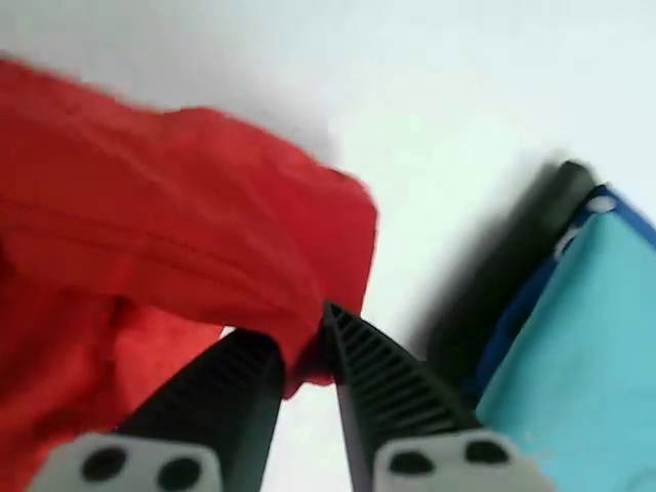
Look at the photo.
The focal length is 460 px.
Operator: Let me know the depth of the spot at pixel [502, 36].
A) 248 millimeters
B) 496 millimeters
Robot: A)
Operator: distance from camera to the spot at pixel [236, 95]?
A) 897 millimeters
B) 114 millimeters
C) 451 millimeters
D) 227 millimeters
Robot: D)
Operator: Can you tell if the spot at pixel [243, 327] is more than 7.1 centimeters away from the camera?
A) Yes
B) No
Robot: A)
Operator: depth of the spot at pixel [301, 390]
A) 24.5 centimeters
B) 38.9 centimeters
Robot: A)
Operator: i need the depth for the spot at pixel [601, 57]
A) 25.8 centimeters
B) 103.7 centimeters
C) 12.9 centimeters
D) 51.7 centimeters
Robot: A)
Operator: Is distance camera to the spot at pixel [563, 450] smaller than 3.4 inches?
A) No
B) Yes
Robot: A)
